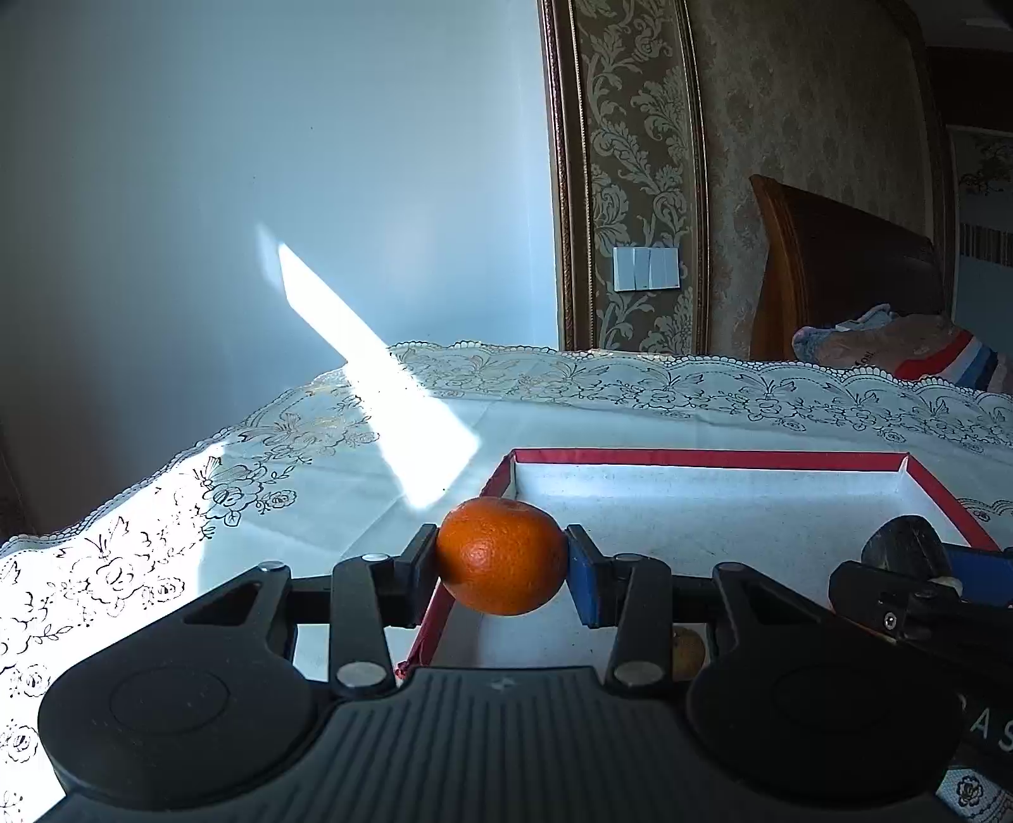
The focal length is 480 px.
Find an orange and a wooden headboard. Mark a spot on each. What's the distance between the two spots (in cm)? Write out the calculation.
Orange: at (501, 552), depth ≈ 12.6 cm
Wooden headboard: at (835, 261), depth ≈ 109.9 cm
Offset across the image ≈ 112.6 cm
Depth offset = 109.9 − 12.6 = 97.3 cm
Straight-line distance = √(offset across the image² + depth offset²) = √(112.6² + 97.3²) = 148.8 cm
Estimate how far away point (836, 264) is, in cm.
110.0
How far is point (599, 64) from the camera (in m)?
0.72
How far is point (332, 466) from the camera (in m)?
0.38
